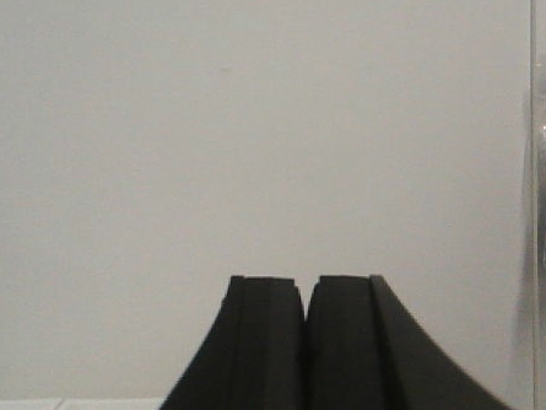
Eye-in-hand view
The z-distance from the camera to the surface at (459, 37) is 76.7 cm.
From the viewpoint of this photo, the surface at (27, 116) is 81.7 cm away.
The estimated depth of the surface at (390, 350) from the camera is 8.8 cm.
